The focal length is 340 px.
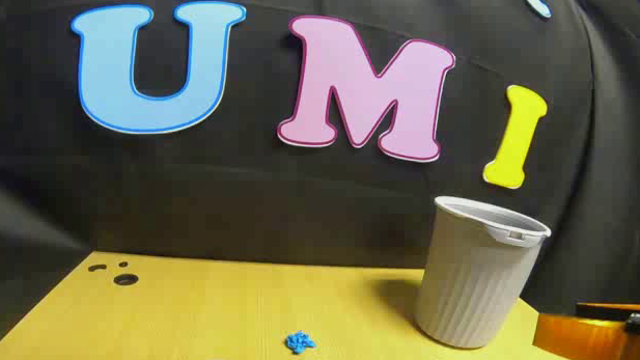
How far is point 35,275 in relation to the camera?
0.56m

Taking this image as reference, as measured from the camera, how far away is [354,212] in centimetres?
71.4

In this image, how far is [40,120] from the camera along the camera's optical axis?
0.49 metres

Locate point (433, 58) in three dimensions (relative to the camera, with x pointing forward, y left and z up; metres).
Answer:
(0.622, -0.244, 0.290)

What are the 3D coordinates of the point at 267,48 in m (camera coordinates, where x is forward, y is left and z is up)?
(0.565, 0.080, 0.278)

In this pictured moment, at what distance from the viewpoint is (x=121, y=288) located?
52.1 cm

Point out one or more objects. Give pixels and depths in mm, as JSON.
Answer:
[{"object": "garbage bin", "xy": [479, 271], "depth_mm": 452}, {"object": "yellow wooden desktop", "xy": [239, 311], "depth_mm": 521}]

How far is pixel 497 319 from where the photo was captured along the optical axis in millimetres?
462

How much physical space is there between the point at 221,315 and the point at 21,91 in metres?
0.66

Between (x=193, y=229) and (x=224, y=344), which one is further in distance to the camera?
(x=193, y=229)

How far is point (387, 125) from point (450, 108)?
0.509ft

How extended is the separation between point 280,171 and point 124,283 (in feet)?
1.33

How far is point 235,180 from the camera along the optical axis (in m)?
0.64

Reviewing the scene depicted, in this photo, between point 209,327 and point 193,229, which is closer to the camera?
point 209,327

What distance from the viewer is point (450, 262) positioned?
1.619 feet

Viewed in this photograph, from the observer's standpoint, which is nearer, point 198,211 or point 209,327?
point 209,327

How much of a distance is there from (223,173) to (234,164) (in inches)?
1.22

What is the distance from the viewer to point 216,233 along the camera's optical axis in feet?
2.19
